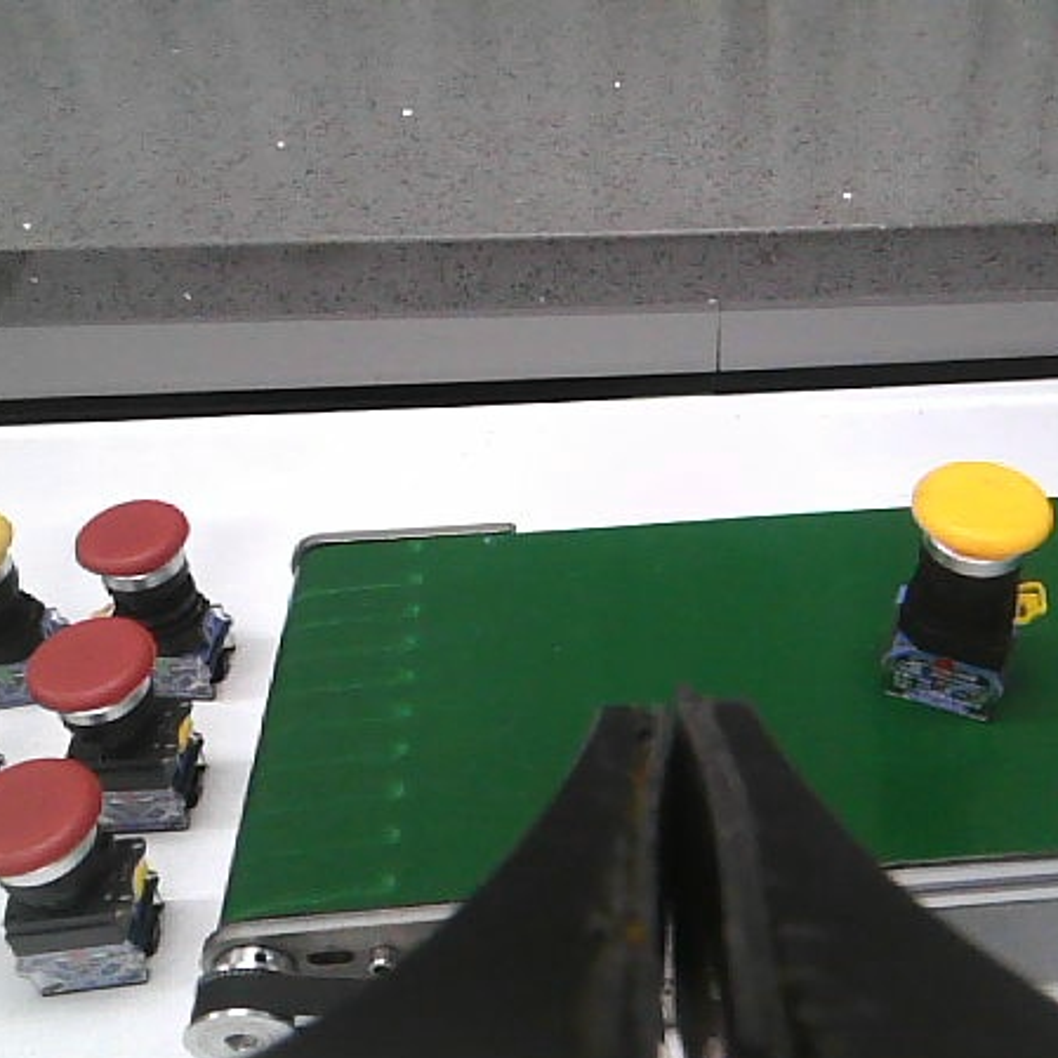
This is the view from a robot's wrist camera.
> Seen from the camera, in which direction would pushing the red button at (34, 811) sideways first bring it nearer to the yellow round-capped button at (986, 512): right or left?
Right
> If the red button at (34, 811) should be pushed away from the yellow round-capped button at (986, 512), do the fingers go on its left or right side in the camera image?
Right
